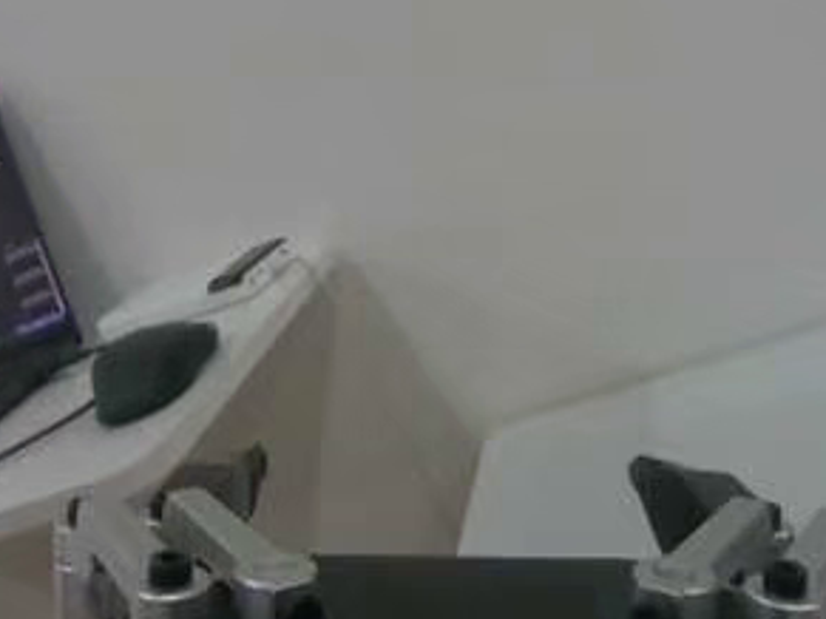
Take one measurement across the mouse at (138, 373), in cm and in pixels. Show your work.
Real size ≈ 8.5 cm
Endpoints: (95, 395), (217, 334)
Size in pixels = √((217 − 95)² + (395 − 334)²) = 136 px
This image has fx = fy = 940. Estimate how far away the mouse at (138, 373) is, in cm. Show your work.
Depth = focal length × real size ÷ size in pixels = 940 × 8.5 ÷ 136 = 58.8 cm
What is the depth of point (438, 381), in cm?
81.7
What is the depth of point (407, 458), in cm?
84.7
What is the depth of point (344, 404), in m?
0.844
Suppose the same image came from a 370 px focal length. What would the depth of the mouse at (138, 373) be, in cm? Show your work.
Depth = focal length × real size ÷ size in pixels = 370 × 8.5 ÷ 136 = 23.1 cm
